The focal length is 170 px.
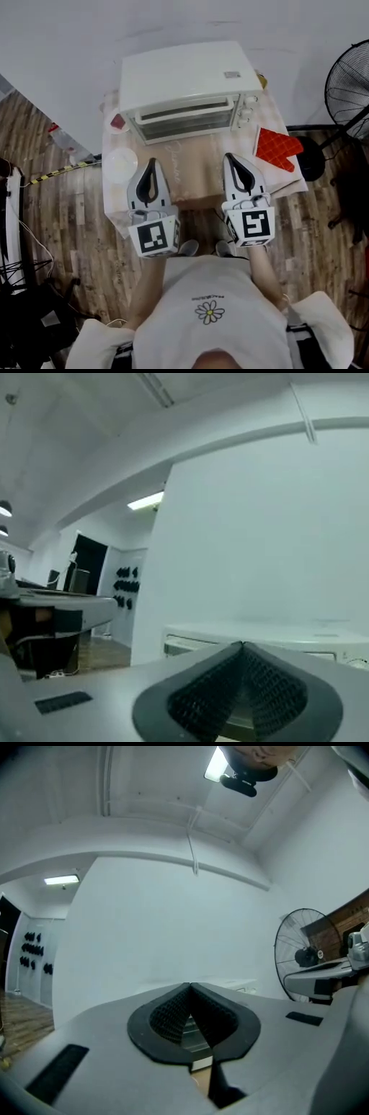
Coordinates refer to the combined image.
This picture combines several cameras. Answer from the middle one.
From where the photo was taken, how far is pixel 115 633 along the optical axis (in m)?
4.194

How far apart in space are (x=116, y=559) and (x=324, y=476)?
16.192 ft

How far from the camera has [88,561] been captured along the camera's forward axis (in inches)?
176.65

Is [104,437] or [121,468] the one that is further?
[104,437]

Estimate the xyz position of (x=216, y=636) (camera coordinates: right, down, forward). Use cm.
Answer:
(5.3, 14.9, 30.7)

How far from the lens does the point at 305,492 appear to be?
2.066 feet

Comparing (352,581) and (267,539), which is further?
(267,539)

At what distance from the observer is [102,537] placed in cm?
459.3

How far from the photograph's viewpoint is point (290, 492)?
2.220 ft

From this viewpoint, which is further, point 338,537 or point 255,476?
point 255,476

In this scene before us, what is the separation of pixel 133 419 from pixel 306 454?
2652 millimetres

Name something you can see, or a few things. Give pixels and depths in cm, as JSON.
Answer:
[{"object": "oven", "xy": [336, 645], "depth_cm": 17.7}]

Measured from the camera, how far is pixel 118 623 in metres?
4.217

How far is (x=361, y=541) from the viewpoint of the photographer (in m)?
0.430

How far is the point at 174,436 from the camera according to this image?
144.9cm

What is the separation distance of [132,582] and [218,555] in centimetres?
374.4

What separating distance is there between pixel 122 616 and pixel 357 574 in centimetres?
449.4

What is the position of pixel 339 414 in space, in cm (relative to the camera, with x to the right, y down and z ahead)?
(80.5, -87.2, 55.2)
